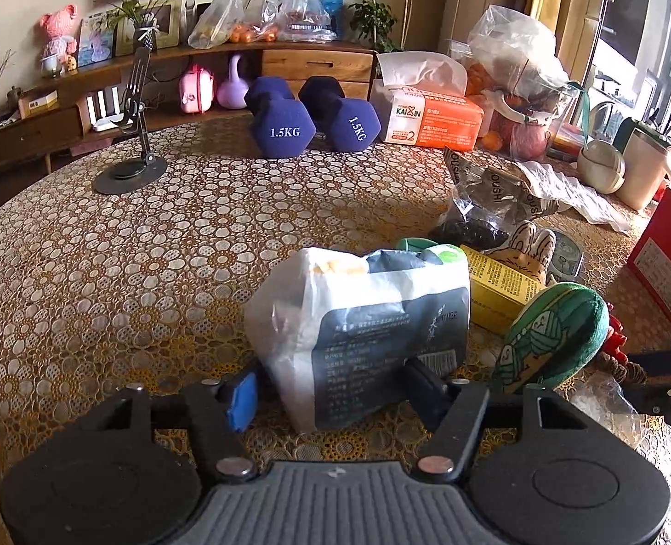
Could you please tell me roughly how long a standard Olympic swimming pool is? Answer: A standard Olympic swimming pool is 50 metres long.
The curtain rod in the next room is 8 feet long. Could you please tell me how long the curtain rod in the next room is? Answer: 8 feet long
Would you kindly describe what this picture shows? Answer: A black gripper holds a white and grey plastic packet over a table with a lacy patterned cover, with dumbbells, bags, boxes and other household items around it.
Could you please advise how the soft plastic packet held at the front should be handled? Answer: Grip it gently and evenly so that the soft packaging isn't crushed or torn.
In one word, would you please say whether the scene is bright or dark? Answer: Bright
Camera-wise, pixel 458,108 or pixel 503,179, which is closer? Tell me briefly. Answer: Pixel 503,179 is closer.
